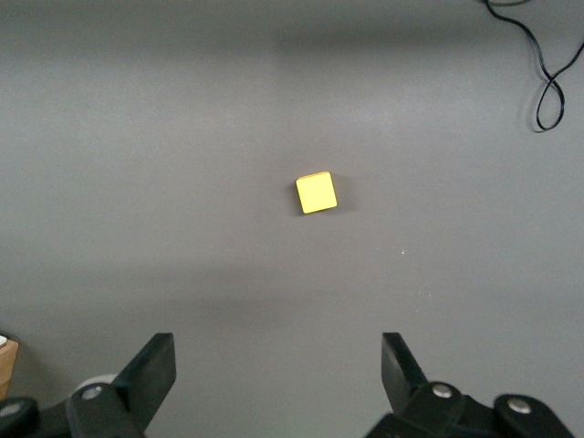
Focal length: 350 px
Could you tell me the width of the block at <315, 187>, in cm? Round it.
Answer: 5 cm
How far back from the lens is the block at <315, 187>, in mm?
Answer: 508 mm
